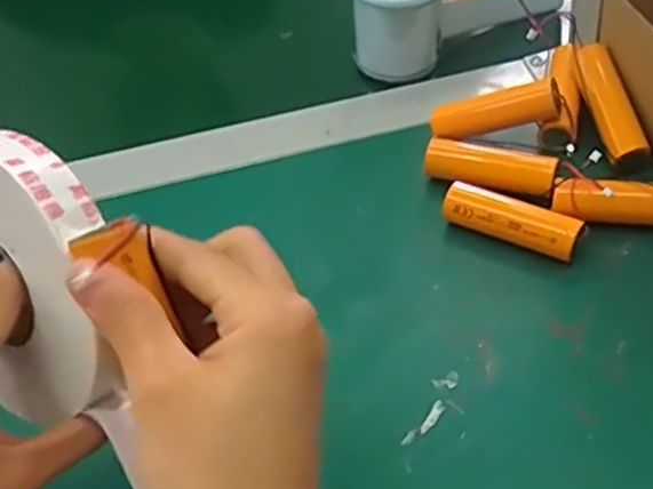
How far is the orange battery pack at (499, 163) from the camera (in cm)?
41.9
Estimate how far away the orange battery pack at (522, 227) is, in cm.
39.2
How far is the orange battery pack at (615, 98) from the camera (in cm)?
42.3
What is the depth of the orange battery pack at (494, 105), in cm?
42.6
